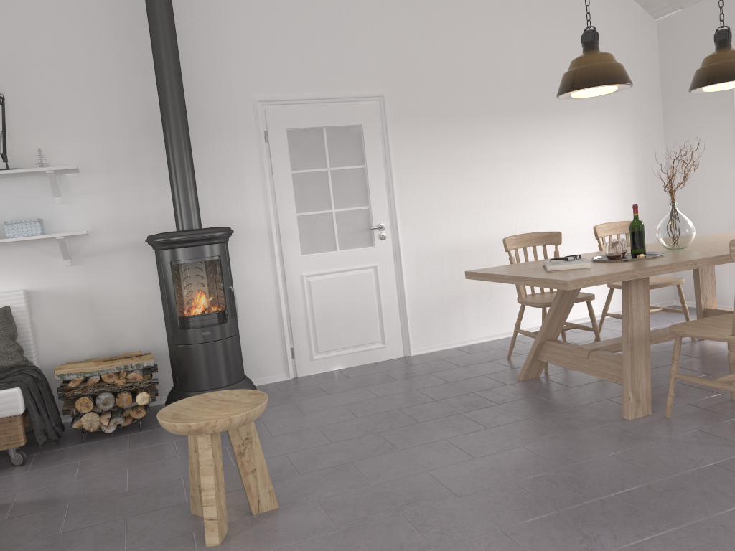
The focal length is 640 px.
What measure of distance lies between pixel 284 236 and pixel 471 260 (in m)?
1.58

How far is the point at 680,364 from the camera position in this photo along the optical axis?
405cm

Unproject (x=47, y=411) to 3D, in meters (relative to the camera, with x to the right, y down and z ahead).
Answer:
(-1.88, 0.80, 3.74)

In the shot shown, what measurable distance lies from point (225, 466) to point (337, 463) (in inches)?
22.7

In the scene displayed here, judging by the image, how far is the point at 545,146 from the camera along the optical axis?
5.46 m

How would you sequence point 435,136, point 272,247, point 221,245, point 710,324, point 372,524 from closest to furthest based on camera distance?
point 372,524 → point 710,324 → point 221,245 → point 272,247 → point 435,136

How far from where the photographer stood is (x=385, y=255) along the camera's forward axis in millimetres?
5008

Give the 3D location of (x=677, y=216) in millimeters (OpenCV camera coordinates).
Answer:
(1840, -352, 3781)

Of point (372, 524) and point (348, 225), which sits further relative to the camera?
point (348, 225)

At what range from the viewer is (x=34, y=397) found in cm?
362

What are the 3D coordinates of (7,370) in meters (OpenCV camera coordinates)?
(-2.10, 0.56, 3.72)

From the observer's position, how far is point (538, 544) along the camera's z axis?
7.01 ft

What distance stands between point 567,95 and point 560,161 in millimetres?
1897

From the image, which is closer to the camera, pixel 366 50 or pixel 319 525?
pixel 319 525

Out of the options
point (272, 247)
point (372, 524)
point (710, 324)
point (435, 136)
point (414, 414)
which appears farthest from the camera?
point (435, 136)

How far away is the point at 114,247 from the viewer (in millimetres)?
4319

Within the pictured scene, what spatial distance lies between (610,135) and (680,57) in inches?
35.1

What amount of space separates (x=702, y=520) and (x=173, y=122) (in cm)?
347

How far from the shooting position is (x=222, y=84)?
4.51m

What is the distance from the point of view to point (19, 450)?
3.49 meters

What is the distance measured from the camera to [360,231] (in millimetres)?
4949

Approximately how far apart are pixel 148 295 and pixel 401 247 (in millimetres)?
1931

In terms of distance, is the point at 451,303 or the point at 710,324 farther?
the point at 451,303
